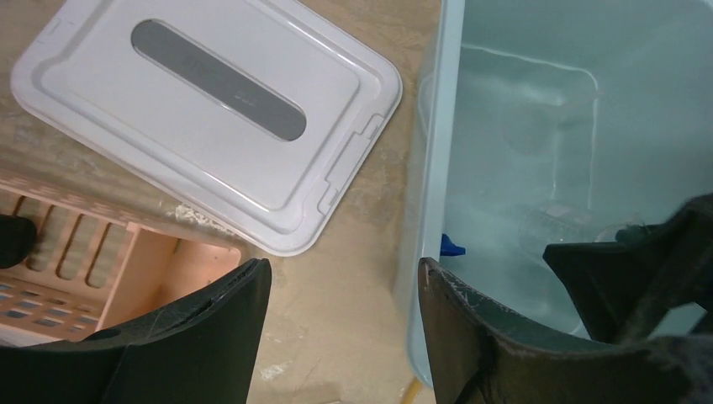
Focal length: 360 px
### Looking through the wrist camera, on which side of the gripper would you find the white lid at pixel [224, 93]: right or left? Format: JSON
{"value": "left"}

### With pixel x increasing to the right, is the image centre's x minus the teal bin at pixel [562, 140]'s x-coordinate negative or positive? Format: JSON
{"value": "negative"}

